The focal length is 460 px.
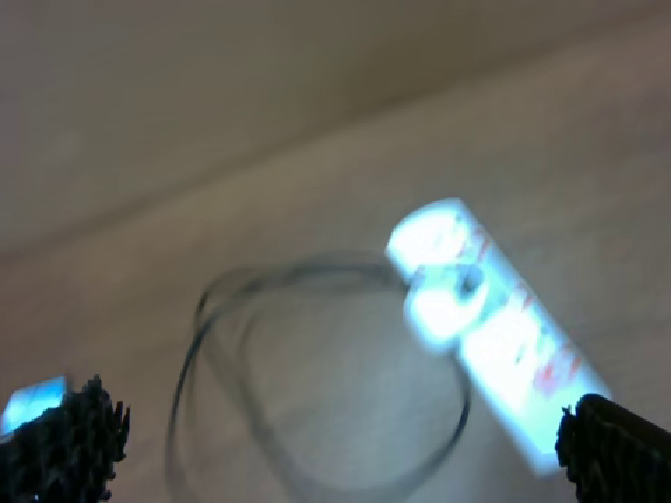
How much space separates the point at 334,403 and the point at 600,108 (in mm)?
342

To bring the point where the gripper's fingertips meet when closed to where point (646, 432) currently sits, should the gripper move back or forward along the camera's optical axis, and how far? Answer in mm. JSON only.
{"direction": "back", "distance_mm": 22}

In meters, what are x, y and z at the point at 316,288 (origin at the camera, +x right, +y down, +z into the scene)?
(-0.017, 0.034, 0.418)

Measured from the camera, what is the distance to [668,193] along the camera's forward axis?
13.63 inches

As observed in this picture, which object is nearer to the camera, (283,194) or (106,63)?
(106,63)

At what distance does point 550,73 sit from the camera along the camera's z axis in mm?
406

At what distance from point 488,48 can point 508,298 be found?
0.745 ft

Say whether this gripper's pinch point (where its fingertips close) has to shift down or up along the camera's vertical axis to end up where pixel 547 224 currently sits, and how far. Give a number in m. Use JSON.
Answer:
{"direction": "up", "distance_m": 0.057}

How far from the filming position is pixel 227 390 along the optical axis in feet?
1.367

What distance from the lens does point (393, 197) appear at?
0.419 m

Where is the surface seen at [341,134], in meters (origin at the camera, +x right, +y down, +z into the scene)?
(0.007, -0.117, 0.457)

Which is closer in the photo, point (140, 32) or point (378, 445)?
point (140, 32)

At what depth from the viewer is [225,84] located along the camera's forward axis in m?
0.381

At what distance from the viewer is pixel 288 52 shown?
14.28 inches

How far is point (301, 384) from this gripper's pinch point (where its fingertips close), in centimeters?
31.4

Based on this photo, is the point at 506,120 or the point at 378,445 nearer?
the point at 378,445

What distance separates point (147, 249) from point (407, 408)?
0.316 meters

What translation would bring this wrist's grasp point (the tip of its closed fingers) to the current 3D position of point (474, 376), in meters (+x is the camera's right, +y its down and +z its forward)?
(0.106, 0.064, 0.258)

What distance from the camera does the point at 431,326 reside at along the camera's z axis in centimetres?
32.4

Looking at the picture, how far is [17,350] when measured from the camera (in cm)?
50.9

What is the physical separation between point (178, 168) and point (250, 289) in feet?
0.485

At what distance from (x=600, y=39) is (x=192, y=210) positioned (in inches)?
16.92

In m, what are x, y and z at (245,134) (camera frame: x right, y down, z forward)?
(-0.087, -0.113, 0.444)

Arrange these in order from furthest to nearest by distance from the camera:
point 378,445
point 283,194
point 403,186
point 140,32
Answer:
point 283,194, point 403,186, point 378,445, point 140,32

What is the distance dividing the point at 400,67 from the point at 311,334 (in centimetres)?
25.1

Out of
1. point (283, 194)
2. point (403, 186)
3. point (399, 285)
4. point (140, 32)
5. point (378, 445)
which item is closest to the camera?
point (140, 32)

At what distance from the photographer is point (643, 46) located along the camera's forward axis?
0.386m
